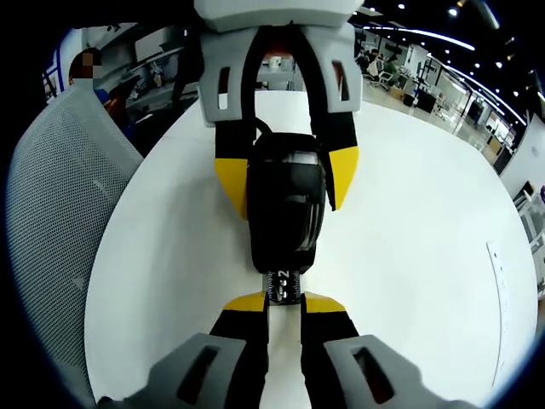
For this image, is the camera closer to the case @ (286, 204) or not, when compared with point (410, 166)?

Yes

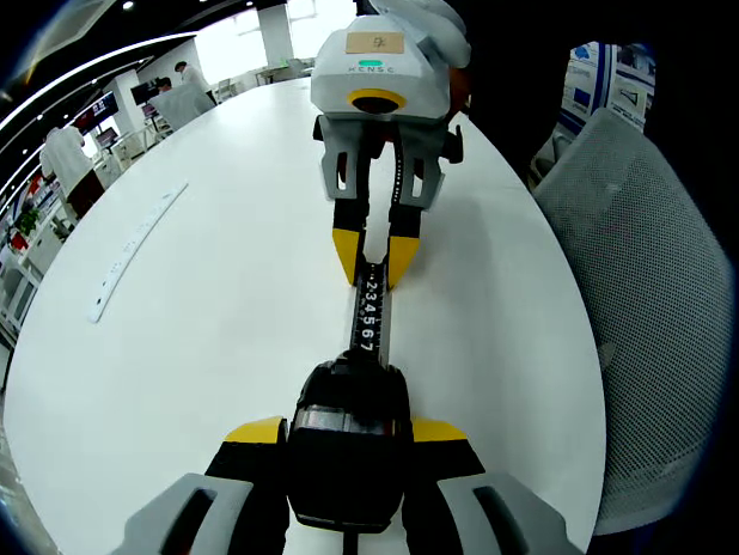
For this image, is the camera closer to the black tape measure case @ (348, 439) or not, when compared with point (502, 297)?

Yes

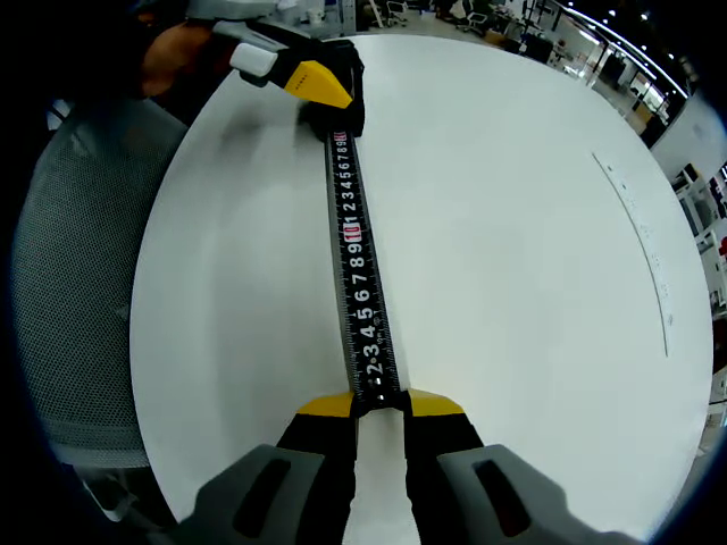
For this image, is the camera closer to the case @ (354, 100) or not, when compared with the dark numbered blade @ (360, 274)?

No

